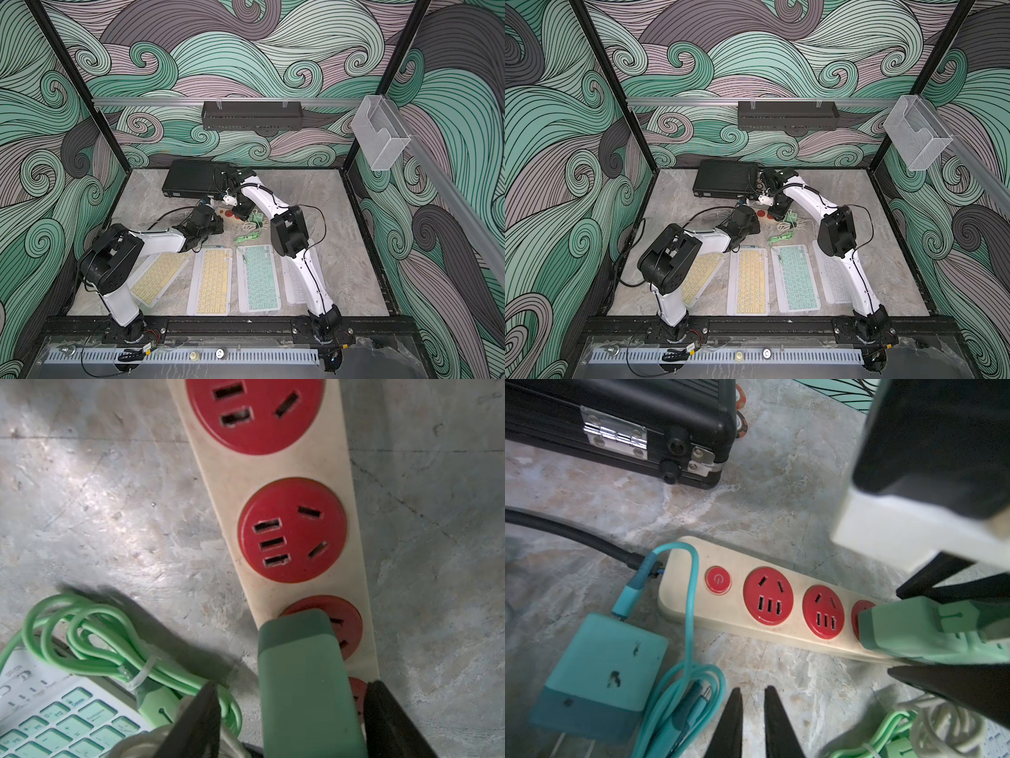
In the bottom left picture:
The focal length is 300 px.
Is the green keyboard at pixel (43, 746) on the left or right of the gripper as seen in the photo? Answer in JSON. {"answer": "left"}
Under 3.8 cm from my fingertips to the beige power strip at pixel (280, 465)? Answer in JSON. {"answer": false}
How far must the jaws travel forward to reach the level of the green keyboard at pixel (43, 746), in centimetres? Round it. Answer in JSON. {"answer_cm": 4}
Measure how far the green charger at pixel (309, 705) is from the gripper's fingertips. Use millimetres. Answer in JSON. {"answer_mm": 16}
